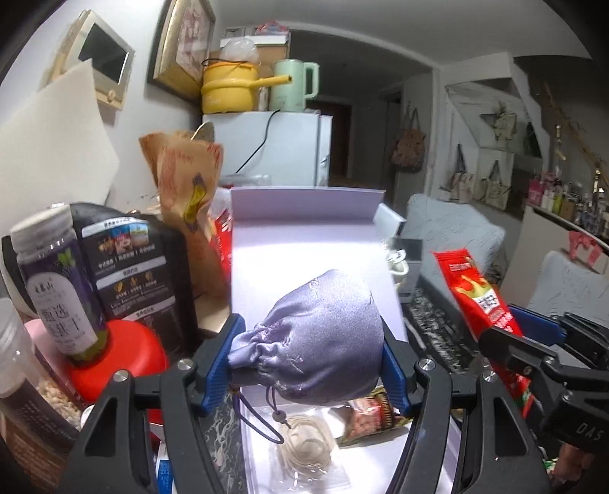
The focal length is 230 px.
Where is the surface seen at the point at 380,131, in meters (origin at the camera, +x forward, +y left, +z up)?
(2.783, -1.066, 1.746)

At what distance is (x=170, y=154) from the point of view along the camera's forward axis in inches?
8.37

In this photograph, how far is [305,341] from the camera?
81 mm

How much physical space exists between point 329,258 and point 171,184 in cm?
22.5

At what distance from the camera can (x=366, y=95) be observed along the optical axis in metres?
2.784

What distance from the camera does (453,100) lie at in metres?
1.371

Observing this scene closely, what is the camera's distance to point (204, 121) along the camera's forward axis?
73.3 centimetres

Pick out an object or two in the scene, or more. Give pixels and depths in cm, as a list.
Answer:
- slick lavender satin drawstring pouch [320, 338]: 8.2 cm
- pale purple box [305, 243]: 32.7 cm
- small wrapped snack [371, 416]: 21.2 cm

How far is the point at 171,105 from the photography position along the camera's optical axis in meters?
0.572

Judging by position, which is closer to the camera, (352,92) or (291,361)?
(291,361)

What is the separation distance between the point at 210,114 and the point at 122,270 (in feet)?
2.611

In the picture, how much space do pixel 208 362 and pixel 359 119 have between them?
3.938 metres

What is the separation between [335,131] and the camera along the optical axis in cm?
341.6

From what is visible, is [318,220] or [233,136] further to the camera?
[233,136]

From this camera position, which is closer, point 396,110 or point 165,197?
point 165,197

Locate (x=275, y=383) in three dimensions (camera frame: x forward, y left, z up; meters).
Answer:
(0.081, 0.011, -0.050)

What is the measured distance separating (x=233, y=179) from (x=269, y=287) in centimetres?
29.4

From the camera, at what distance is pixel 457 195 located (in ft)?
5.354
